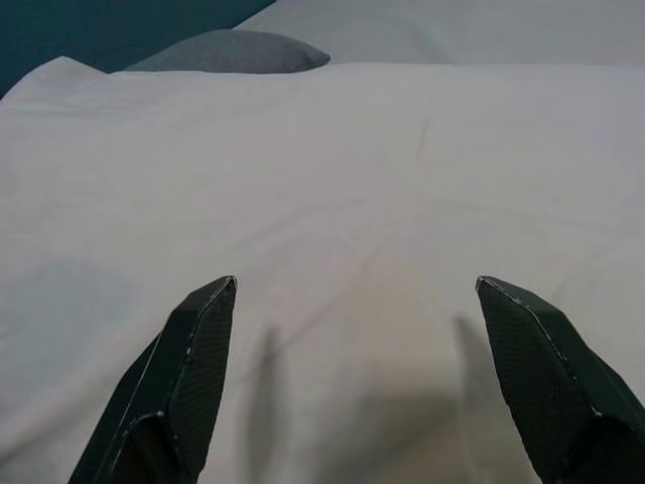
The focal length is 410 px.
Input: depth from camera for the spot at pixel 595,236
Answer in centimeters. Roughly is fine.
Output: 16 centimeters.
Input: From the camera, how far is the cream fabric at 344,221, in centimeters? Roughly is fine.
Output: 18 centimeters.
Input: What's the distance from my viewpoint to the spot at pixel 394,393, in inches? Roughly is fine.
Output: 5 inches.
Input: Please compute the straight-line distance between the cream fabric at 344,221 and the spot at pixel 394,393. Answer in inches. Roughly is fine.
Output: 3 inches.
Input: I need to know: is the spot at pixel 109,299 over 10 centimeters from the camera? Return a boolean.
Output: True
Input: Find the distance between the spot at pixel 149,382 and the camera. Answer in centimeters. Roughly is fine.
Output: 7 centimeters.
